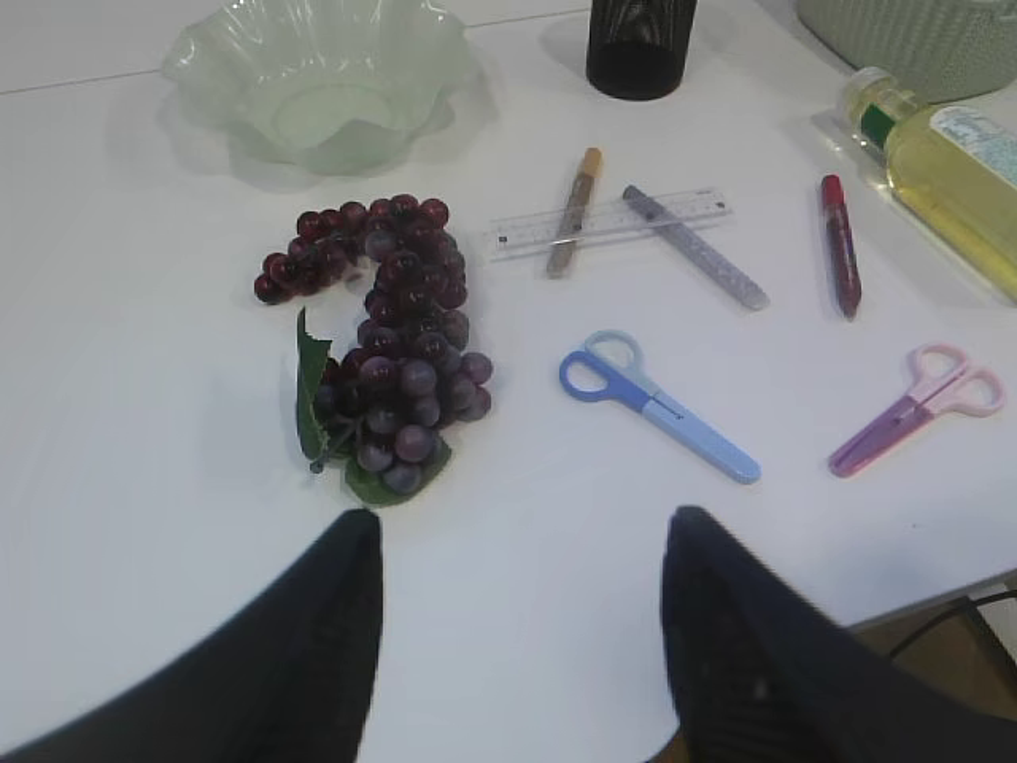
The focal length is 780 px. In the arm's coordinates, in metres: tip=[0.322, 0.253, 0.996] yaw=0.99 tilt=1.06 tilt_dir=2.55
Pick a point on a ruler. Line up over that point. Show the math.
Ruler: pixel (517, 237)
Where the gripper would land: below the image
Gap right in the image ≈ 0.007 m
Gap up in the image ≈ 0.343 m
Image right, in the arm's axes = (cos(yaw), sin(yaw)) = (cos(0.99), sin(0.99)) = (0.549, 0.836)
Image up, in the arm's axes = (-sin(yaw), cos(yaw)) = (-0.836, 0.549)
Move = gap right · image right + gap up · image up = 0.007 · (0.549, 0.836) + 0.343 · (-0.836, 0.549) = (-0.283, 0.194) m
Goal = tip + move = (0.322, 0.253) + (-0.283, 0.194) = (0.039, 0.447) m
Distance to move = √((-0.283)² + 0.194²) = 0.343 m
Lined up to begin with (within 0.02 m)? 0.343 ≥ 0.02, so no
